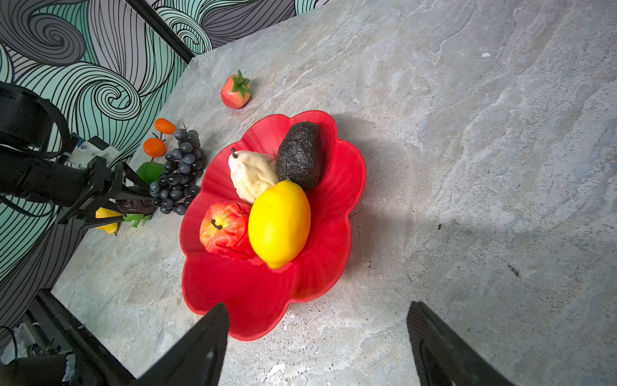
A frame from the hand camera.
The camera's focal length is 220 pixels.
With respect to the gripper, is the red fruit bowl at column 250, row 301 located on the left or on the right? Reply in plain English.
The red fruit bowl at column 250, row 301 is positioned to the gripper's left.
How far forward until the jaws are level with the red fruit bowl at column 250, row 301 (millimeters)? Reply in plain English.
Measured along the approach axis, the fingertips are short of the red fruit bowl at column 250, row 301 by 94 millimeters.
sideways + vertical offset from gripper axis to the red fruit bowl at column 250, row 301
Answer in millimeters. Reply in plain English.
Aligning the claw with the red fruit bowl at column 250, row 301 in the end effector's frame takes 69 millimeters left and 113 millimeters down.
